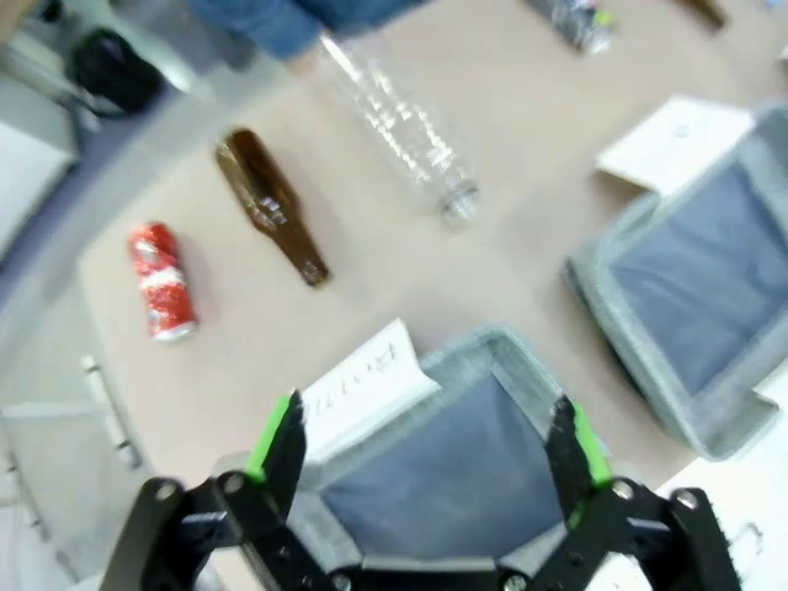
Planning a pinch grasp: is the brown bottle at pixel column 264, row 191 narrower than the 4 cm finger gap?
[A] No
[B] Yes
A
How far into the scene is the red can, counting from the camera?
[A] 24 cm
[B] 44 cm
B
